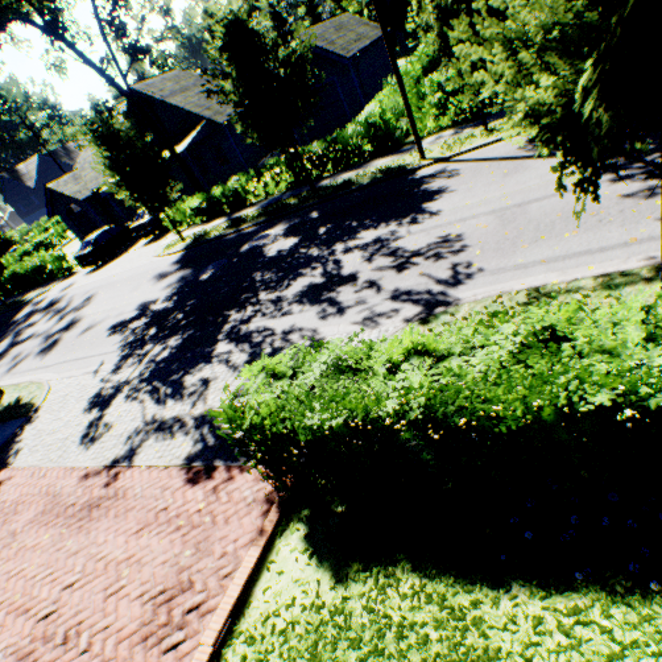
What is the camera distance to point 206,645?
4303 millimetres

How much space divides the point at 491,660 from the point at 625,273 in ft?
18.8

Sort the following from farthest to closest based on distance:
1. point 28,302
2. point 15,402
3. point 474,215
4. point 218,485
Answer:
1. point 28,302
2. point 15,402
3. point 474,215
4. point 218,485

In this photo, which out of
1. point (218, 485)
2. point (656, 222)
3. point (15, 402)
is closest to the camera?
point (218, 485)

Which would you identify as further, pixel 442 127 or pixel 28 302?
pixel 28 302

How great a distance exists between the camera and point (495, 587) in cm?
363

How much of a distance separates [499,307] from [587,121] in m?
3.19

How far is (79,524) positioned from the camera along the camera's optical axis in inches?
288

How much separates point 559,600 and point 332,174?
19161mm

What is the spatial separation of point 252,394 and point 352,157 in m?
16.7

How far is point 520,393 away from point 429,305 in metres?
4.78

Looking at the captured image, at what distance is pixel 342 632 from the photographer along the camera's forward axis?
387 centimetres

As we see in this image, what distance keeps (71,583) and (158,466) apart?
230cm

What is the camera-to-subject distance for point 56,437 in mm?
10782

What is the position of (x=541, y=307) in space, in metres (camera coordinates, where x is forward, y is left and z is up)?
(3.96, -2.03, 0.21)

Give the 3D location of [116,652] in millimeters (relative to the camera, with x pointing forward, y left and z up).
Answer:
(4760, 2471, -3730)

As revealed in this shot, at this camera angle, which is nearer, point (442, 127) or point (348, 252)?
point (348, 252)

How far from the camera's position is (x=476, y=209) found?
1063cm

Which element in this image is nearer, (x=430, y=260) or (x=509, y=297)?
(x=509, y=297)

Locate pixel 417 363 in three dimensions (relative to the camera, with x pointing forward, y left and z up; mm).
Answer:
(4280, -901, -342)

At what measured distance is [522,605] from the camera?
3406mm

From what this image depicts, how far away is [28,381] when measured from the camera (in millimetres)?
15198

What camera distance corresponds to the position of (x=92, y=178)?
38788mm
